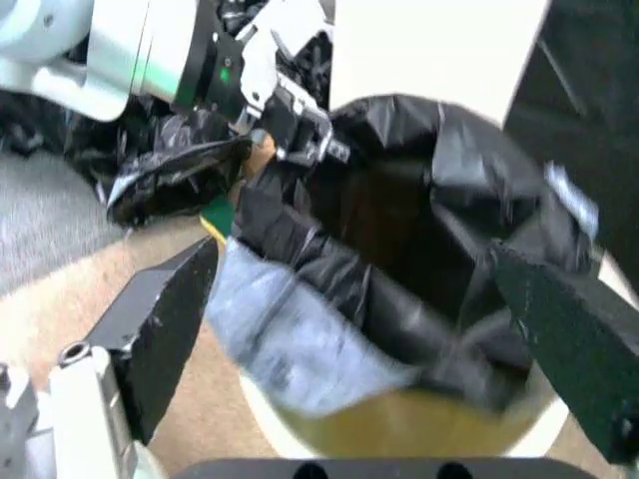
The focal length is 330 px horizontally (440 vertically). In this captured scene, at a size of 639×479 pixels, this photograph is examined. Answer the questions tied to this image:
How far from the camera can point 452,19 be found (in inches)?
20.70

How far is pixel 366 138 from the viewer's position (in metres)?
0.330

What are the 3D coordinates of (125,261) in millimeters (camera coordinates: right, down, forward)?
(-401, 33, 676)

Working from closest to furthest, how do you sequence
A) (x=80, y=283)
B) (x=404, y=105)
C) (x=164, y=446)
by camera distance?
(x=404, y=105)
(x=164, y=446)
(x=80, y=283)

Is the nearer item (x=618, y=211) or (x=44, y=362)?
(x=618, y=211)

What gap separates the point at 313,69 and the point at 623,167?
788 millimetres

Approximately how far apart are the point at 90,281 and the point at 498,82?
80.0 cm

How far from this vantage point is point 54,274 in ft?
2.192

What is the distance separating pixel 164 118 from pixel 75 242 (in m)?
0.289

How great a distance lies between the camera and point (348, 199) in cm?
35.3

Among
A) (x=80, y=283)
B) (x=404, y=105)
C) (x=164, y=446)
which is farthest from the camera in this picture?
(x=80, y=283)

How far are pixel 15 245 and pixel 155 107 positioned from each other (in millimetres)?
386

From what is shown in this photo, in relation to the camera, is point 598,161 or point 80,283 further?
point 80,283

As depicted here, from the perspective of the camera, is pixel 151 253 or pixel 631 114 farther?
pixel 151 253

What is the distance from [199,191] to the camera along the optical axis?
689 millimetres

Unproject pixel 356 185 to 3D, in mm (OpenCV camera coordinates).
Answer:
(45, -46, 351)

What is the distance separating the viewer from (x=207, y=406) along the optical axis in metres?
0.509

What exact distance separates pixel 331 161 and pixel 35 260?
727 mm

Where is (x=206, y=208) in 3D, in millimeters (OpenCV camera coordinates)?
(-240, -55, 707)

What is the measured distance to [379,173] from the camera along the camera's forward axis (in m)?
0.341

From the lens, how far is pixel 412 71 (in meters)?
0.622

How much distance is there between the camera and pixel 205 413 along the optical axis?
0.502 metres

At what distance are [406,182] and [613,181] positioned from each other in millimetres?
276
